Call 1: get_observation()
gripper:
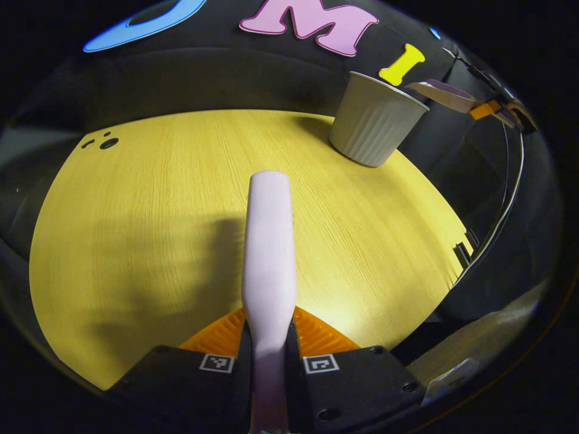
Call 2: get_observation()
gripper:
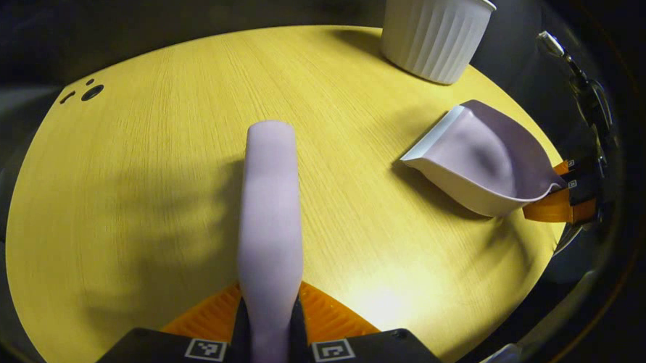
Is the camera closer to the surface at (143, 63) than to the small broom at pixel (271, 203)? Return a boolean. False
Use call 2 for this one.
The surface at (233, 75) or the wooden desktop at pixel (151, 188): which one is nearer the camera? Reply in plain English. The closer one is the wooden desktop at pixel (151, 188).
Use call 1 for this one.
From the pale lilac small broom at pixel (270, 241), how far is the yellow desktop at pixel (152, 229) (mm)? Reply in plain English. Straight line: 199 mm.
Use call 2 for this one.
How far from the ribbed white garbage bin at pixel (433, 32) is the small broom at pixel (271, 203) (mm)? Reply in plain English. Around 386 mm, point to point.
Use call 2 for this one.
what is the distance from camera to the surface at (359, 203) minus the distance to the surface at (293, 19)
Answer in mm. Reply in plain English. I'd say -204 mm.
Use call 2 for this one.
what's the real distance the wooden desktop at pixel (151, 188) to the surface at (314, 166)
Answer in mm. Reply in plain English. About 162 mm apart.
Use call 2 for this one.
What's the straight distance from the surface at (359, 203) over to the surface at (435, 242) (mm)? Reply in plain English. My estimate is 89 mm.
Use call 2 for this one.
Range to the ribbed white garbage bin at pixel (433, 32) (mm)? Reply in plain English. The ribbed white garbage bin at pixel (433, 32) sits about 269 mm away.
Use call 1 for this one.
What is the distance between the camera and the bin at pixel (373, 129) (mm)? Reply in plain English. About 369 mm.
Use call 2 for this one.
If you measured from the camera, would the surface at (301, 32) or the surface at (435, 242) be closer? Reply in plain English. Looks like the surface at (435, 242).
